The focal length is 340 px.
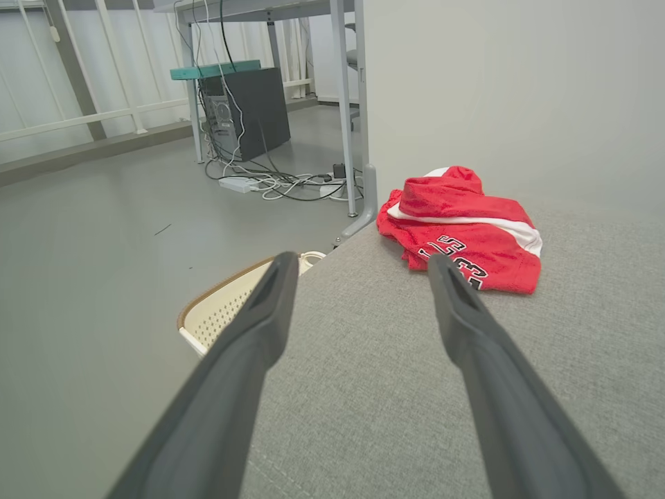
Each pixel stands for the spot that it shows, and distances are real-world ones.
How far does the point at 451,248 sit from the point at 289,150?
6.201 feet

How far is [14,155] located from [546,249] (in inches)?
113.36

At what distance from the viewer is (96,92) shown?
230.7 centimetres

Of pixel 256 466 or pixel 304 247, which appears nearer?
pixel 256 466

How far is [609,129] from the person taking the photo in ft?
1.91

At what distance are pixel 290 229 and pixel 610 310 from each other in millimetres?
1062

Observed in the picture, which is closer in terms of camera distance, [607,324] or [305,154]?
[607,324]

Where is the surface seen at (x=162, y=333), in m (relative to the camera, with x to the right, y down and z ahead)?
(-0.424, 0.210, 0.902)

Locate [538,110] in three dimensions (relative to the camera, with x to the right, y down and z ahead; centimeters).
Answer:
(43.1, -29.2, 65.1)

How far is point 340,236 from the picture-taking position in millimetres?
1010

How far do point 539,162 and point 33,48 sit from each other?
2.74 meters

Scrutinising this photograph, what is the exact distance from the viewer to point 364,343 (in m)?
0.27

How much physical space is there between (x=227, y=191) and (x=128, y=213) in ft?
1.41

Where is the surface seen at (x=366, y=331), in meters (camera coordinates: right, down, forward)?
(0.028, 0.068, 0.280)

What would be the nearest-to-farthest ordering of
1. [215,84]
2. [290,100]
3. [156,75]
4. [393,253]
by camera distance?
1. [393,253]
2. [215,84]
3. [156,75]
4. [290,100]

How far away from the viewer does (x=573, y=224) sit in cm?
36.3

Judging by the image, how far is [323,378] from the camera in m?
0.25

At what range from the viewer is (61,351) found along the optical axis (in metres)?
0.91

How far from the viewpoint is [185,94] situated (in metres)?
2.61

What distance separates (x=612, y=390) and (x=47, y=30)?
2943 mm

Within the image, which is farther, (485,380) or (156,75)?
(156,75)

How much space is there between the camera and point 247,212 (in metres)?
1.40

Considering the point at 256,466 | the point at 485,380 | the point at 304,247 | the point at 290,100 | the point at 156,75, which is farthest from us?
the point at 290,100
